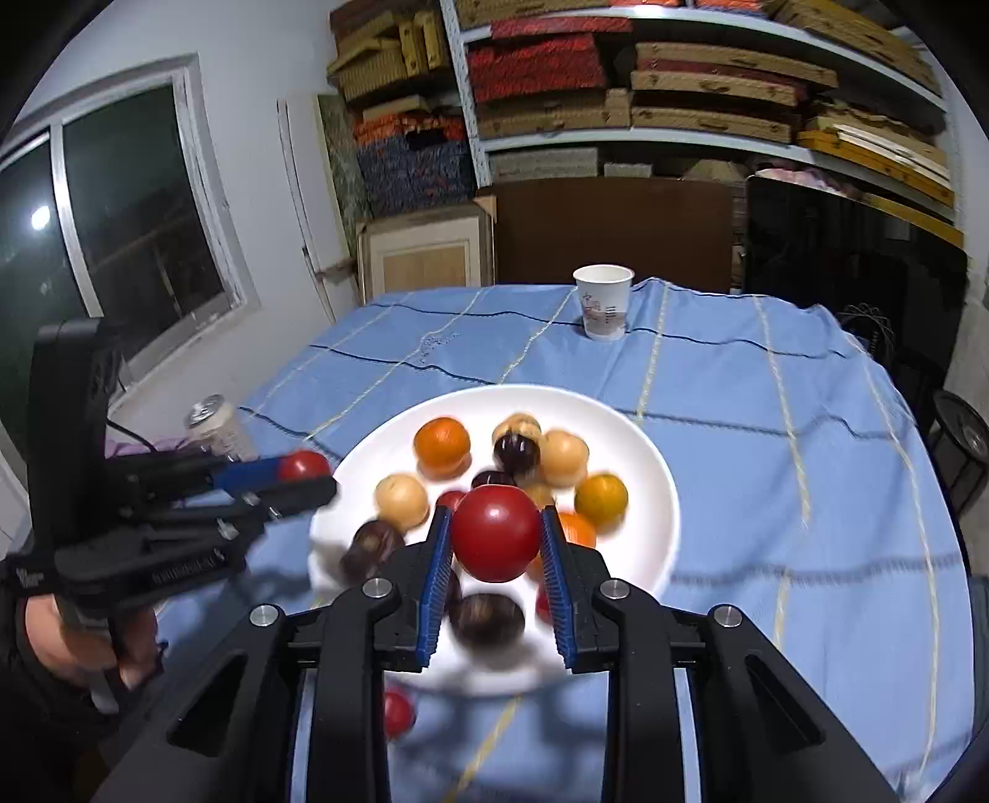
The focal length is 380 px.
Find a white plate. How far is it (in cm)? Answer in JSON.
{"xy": [640, 550], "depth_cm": 21.7}
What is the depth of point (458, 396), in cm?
34.6
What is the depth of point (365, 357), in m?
0.528
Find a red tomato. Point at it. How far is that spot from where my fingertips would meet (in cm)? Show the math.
Where the fingertips would meet: pixel (500, 526), depth ~ 12.9 cm
Red tomato: pixel (496, 525), depth ~ 10.9 cm
Ahead = object depth - fingertip depth = 10.9 - 12.9 = -2.0 cm
Right of the fingertips ~ -0.1 cm
Down from the fingertips ~ -0.6 cm
Distance = sqrt(ahead**2 + right**2 + down**2) = sqrt((-2.0)**2 + (-0.1)**2 + (-0.6)**2) = 2.1 cm
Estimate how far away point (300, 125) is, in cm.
103.6
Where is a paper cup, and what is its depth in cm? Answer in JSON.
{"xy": [602, 285], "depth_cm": 40.8}
